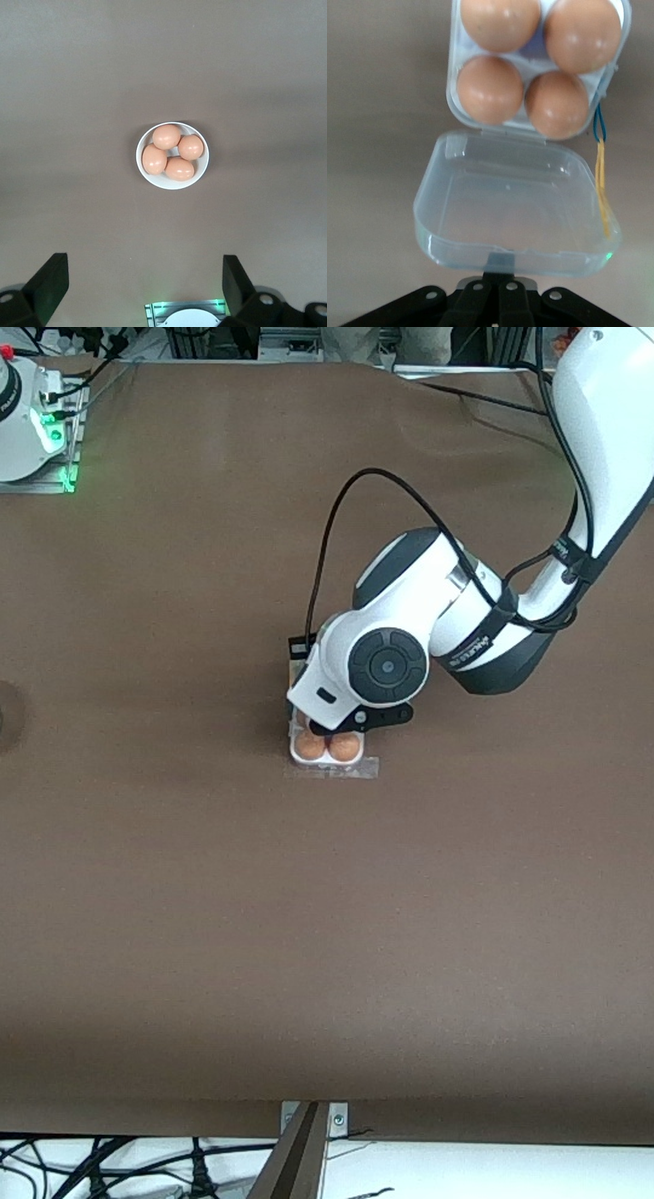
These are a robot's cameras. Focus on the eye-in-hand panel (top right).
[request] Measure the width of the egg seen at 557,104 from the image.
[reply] The true width of the egg seen at 557,104 is 4.2 cm.
